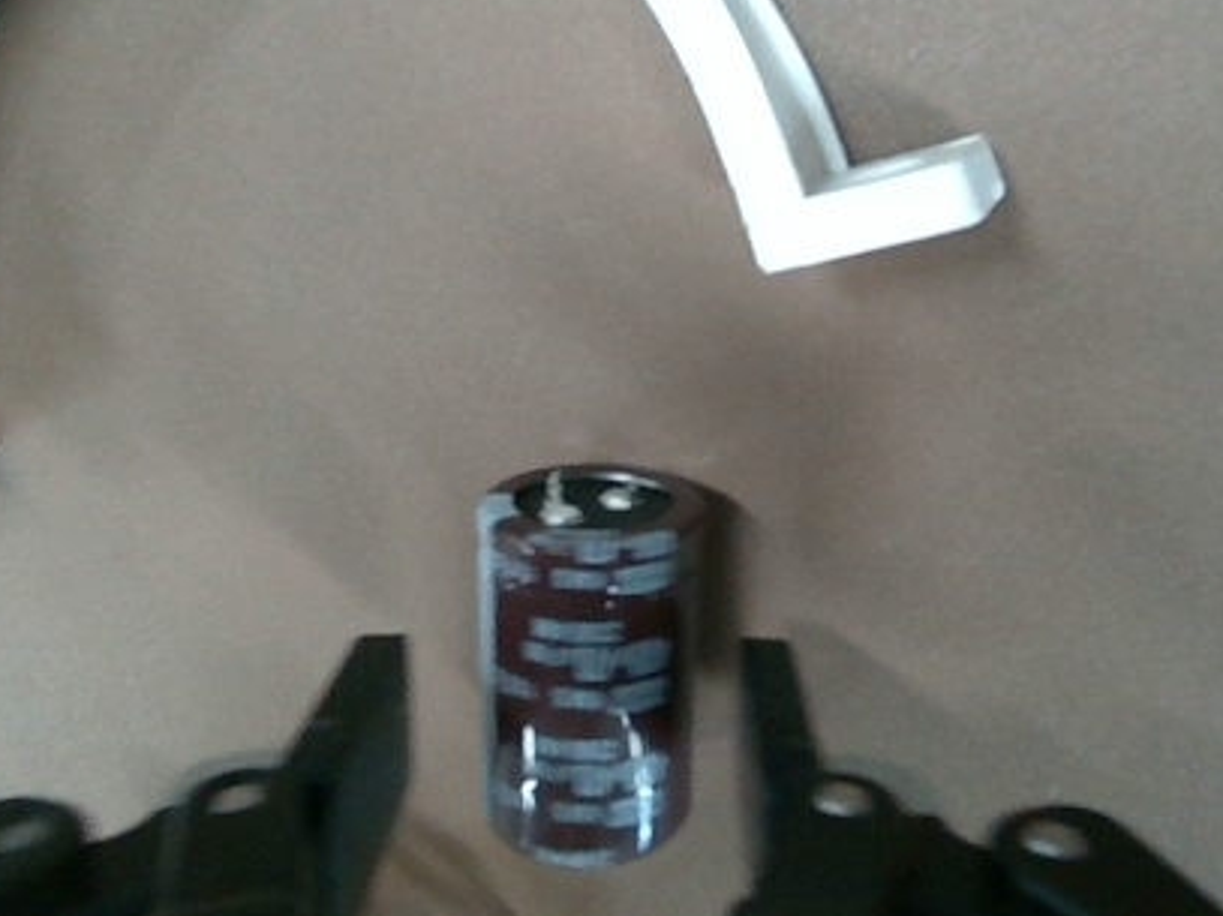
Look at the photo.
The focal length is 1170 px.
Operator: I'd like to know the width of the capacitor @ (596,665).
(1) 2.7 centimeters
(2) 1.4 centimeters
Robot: (1) 2.7 centimeters
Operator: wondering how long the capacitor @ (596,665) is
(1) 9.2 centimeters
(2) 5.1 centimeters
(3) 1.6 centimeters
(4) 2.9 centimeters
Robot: (2) 5.1 centimeters
